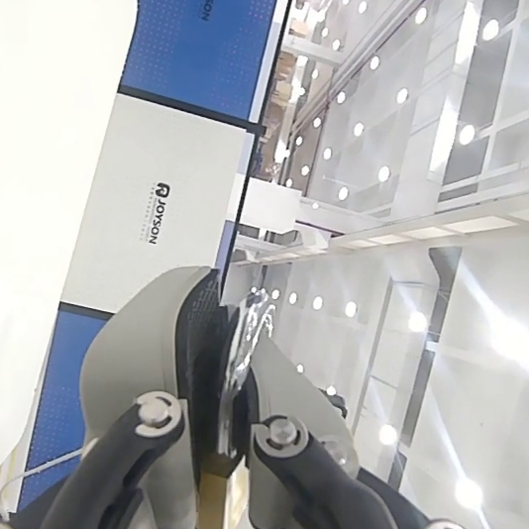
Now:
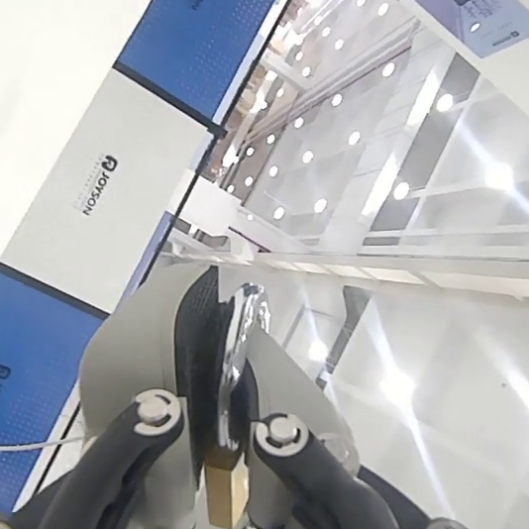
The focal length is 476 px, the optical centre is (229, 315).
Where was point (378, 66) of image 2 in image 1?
[409, 16]
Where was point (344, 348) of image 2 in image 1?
[444, 313]
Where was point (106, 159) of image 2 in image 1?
[158, 187]
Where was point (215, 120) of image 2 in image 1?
[252, 119]
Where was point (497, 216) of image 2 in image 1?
out of view
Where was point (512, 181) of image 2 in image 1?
out of view
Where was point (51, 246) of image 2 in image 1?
[128, 281]
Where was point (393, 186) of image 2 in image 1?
[457, 132]
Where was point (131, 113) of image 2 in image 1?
[171, 137]
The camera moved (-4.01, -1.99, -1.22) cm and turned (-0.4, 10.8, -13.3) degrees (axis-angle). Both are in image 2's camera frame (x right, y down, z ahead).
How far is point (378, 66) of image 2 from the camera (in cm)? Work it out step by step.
Same point in image 1: (409, 16)
Lens distortion: too large to triangulate
Depth by eye ≈ 857.0 cm
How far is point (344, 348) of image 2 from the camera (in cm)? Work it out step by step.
Same point in image 1: (444, 313)
Lens distortion: small
With the camera's turn undone = (444, 313) rotated by (0.4, -10.8, 13.3) degrees = (340, 346)
Parallax in x = 340 - 344 = -4 px, too small to triangulate
Depth by eye ≈ 878.0 cm
